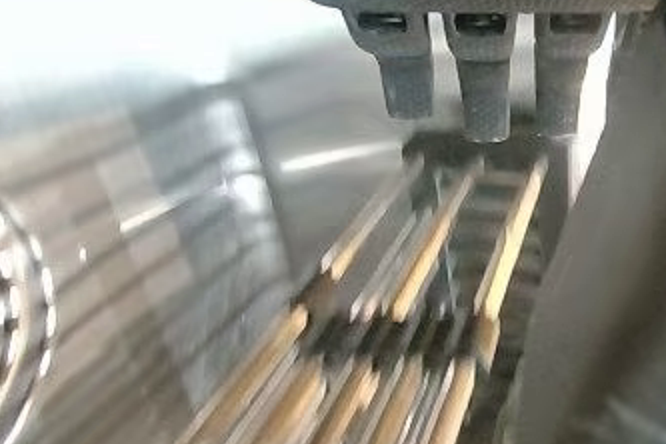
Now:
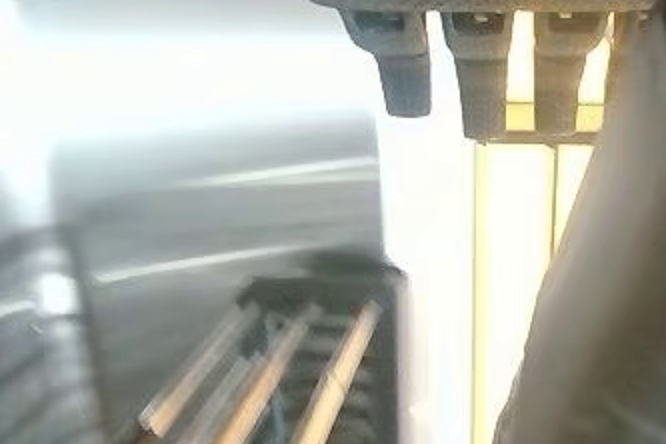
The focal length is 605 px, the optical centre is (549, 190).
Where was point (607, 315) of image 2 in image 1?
on the gripper
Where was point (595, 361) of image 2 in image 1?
on the gripper
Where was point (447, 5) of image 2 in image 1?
on the gripper
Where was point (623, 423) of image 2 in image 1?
on the gripper
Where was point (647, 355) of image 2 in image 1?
on the gripper
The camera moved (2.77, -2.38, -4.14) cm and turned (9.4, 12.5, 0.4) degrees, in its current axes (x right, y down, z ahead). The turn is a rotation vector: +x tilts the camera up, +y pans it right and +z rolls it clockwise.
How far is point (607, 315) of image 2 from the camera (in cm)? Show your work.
Match in image 1: it moves with the camera, so can't triangulate
Estimated depth ≈ 6.2 cm
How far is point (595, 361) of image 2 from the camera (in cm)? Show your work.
Match in image 1: it moves with the camera, so can't triangulate
Estimated depth ≈ 6.5 cm
